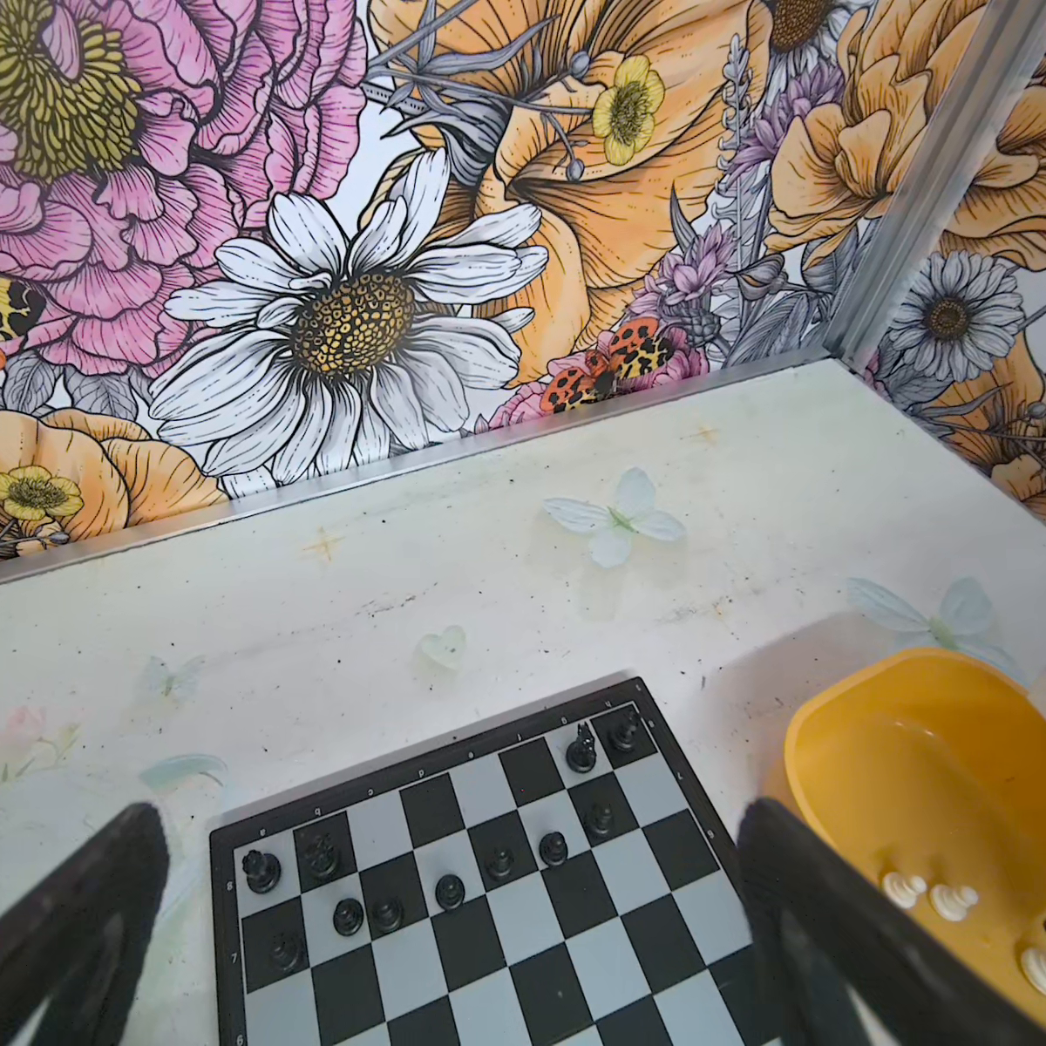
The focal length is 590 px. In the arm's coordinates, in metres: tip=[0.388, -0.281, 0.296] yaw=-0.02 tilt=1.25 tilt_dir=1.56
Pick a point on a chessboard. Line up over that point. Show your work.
Chessboard: at (496, 895)
Going straight down, the gripper lands at: (454, 1035)
Gap right in the picture ≈ 0.023 m
Gap up in the picture ≈ 0.052 m
Picture right, in the arm's axes = (cos(yaw), sin(yaw)) = (cos(-0.02), sin(-0.02)) = (1.000, -0.020)
Picture up, in the arm's axes = (-sin(yaw), cos(yaw)) = (0.020, 1.000)
Move = gap right × picture right + gap up × picture up = 0.023 × (1.000, -0.020) + 0.052 × (0.020, 1.000) = (0.024, 0.052) m
Target = tip + move = (0.388, -0.281) + (0.024, 0.052) = (0.412, -0.229) m
Length of the move = √(0.024² + 0.052²) = 0.057 m
Lined up before moving (within 0.02 m)? 0.057 ≥ 0.02, so no
